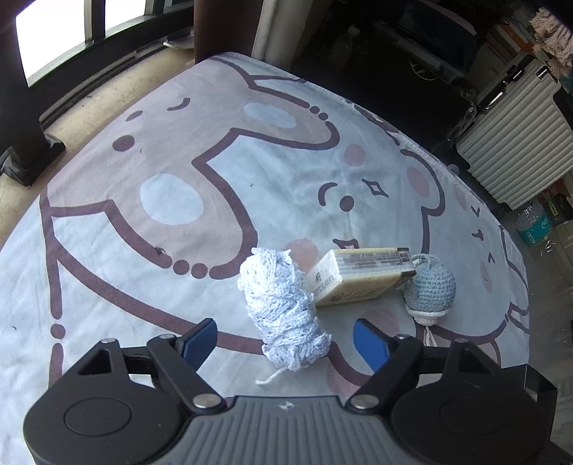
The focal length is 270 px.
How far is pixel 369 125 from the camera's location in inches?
13.37

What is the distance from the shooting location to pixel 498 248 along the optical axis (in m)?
0.37

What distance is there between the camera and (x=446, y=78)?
1.659 ft

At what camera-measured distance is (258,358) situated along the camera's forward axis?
183 millimetres

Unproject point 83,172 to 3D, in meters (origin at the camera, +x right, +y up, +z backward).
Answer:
(-0.198, 0.088, -0.196)

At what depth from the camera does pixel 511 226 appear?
815 mm

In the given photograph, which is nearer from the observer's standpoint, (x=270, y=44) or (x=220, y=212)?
(x=220, y=212)

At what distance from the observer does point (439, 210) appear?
0.33m

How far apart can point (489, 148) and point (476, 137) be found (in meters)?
0.06

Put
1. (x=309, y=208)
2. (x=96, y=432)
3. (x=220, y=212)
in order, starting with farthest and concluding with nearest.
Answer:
1. (x=309, y=208)
2. (x=220, y=212)
3. (x=96, y=432)

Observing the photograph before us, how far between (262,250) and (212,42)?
37.7 centimetres

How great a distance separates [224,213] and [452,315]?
0.882ft

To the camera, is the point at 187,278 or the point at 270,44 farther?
the point at 270,44

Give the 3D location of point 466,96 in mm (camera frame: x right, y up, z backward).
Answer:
(543, 498, -550)

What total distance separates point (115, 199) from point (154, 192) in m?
0.04

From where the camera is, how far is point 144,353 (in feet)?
0.28

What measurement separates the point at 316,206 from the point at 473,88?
904mm

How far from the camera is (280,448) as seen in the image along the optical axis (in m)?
0.05

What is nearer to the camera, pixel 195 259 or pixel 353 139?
pixel 195 259

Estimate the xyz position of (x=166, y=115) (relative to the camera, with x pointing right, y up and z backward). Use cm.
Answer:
(-13.5, 16.5, -24.7)

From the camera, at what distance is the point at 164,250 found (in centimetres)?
19.2

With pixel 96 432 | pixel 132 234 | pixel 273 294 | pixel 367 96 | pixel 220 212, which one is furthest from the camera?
pixel 367 96

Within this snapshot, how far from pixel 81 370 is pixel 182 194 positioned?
0.18 m
